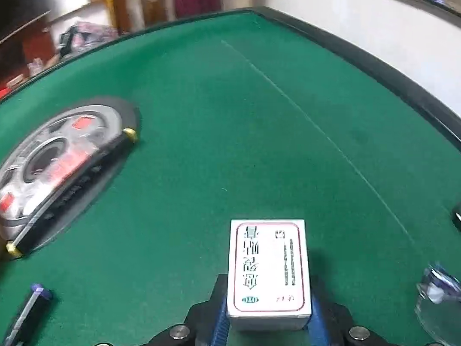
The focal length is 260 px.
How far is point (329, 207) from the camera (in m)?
0.168
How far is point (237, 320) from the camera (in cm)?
9.7
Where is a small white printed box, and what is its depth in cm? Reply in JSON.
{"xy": [268, 270], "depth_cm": 10.5}
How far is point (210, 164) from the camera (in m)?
0.191
